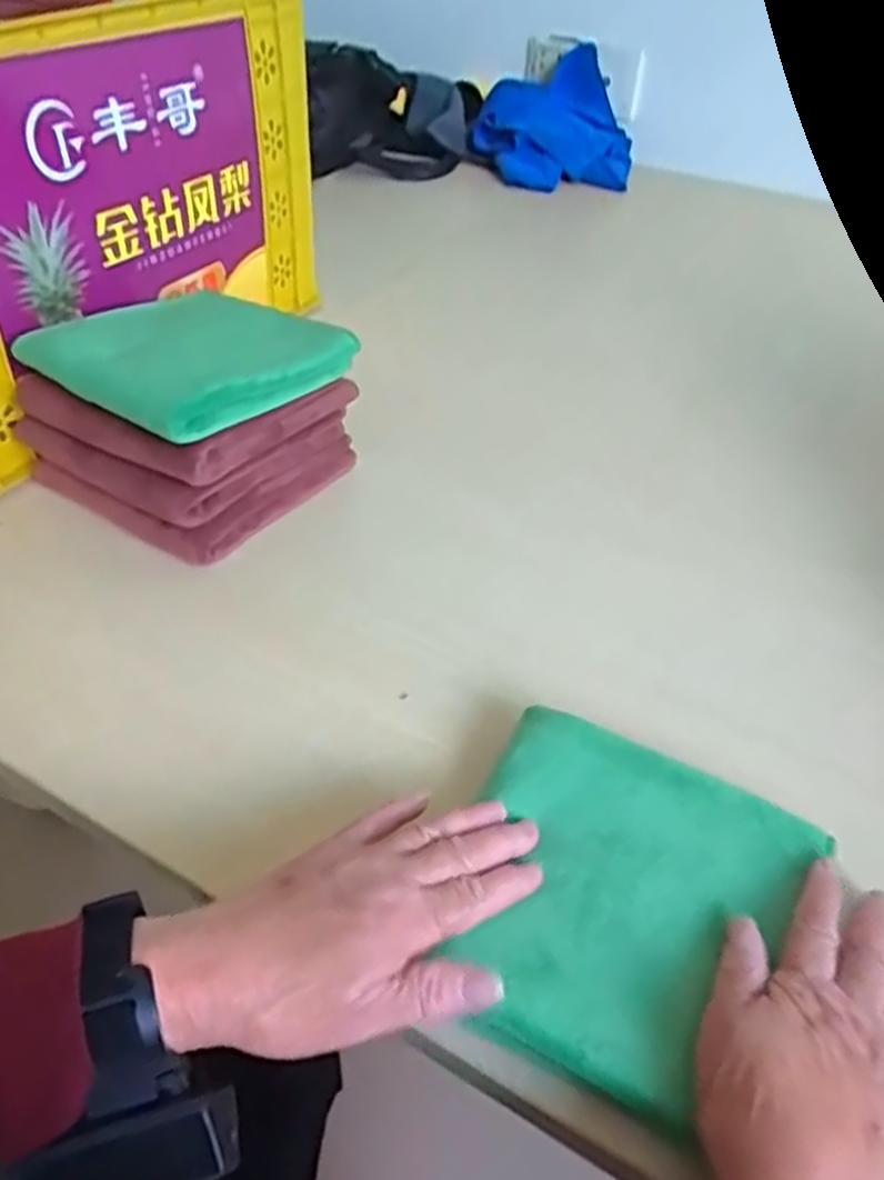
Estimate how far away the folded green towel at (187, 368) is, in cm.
59.6
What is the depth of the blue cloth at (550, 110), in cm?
131.7
